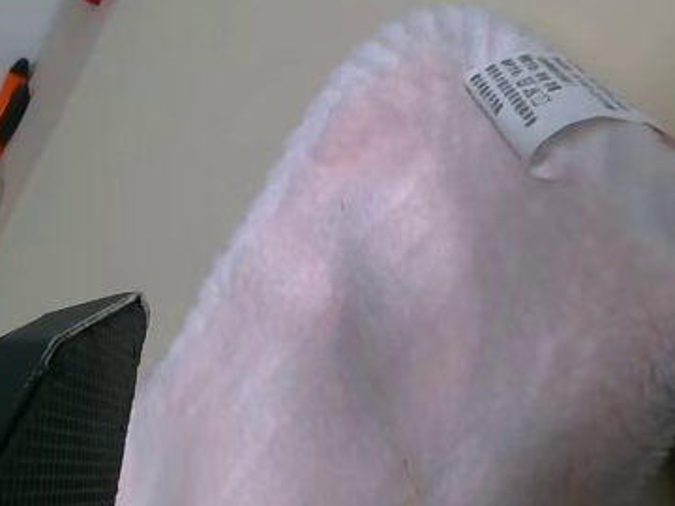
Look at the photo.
label position in the image	<554, 105>
point <542, 120> distance from viewpoint	9.4 centimeters
